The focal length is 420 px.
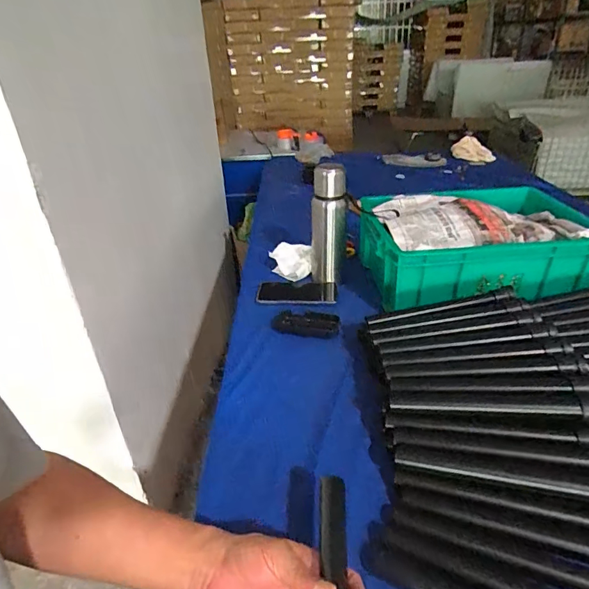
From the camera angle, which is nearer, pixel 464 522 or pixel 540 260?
pixel 464 522

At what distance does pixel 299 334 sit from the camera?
72.7 cm

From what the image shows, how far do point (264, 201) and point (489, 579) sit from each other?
1253 millimetres

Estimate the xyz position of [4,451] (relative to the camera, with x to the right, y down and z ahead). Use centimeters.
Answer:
(-20.8, 11.3, 30.4)

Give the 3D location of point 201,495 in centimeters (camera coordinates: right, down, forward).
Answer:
(-10.7, 23.2, 48.6)

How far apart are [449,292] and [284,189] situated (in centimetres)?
82.8

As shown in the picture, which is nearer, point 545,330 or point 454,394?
point 454,394

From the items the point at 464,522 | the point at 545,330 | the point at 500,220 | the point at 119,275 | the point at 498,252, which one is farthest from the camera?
the point at 119,275

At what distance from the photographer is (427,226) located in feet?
2.518

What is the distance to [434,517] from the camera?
17.22 inches

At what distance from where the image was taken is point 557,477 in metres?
0.441

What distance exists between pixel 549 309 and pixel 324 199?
1.379 feet

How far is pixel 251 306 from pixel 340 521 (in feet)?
1.553

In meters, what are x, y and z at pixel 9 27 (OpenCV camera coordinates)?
(-0.396, -0.371, 0.587)

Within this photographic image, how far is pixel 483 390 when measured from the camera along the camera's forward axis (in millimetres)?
522

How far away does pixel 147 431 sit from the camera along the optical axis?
109.1cm

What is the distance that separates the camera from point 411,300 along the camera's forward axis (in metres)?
0.743

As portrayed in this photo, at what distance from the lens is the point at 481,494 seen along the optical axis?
450 millimetres

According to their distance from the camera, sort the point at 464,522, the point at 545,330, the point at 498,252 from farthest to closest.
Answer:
the point at 498,252
the point at 545,330
the point at 464,522

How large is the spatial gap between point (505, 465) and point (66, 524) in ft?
1.433

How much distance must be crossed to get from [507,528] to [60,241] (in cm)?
77.4

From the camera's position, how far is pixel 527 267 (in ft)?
2.381

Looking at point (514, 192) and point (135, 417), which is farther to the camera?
point (135, 417)
